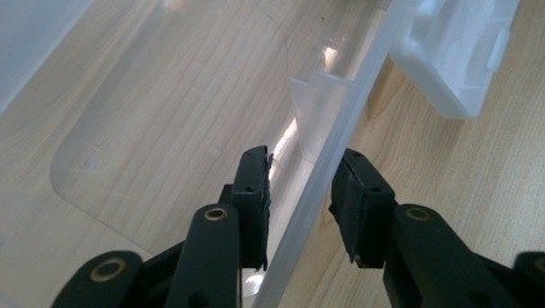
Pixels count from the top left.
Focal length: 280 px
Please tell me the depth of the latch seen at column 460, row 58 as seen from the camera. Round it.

11 cm.

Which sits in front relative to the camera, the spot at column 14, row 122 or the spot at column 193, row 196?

The spot at column 193, row 196.

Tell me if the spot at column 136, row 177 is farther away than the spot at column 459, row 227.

Yes.

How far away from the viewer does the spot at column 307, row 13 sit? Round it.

20 cm.

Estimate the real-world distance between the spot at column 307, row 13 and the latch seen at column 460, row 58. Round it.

12 cm.

